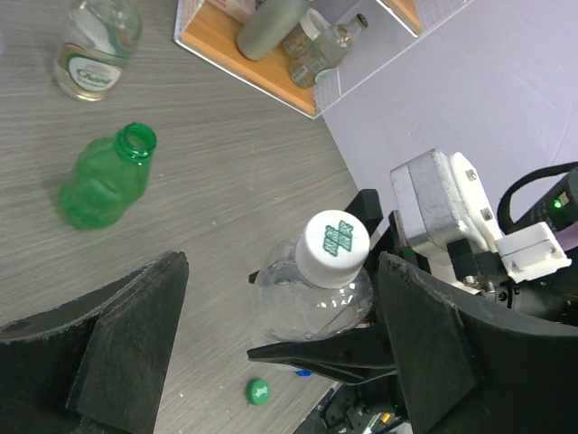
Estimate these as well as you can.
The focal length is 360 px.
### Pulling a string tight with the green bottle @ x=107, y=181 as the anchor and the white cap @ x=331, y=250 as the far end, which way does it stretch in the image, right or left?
right

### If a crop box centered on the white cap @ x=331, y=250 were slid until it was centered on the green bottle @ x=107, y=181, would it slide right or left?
left

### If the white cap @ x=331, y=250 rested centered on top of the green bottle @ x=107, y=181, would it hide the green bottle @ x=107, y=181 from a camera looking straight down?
no

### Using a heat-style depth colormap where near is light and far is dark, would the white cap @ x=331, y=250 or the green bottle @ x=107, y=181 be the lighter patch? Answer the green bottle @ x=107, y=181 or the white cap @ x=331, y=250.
the white cap

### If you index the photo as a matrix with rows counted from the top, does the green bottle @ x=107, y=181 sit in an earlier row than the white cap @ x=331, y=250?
yes

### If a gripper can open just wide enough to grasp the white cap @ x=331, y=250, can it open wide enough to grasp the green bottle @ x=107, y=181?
no

